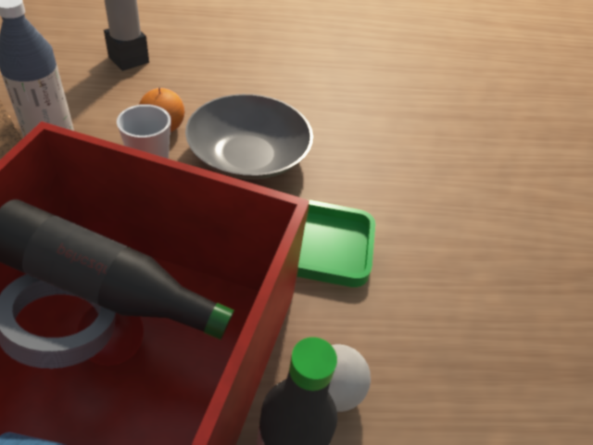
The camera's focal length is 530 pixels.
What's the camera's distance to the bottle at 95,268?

47.4 cm

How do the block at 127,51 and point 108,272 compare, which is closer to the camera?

point 108,272

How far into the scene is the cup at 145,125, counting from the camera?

74.4 cm

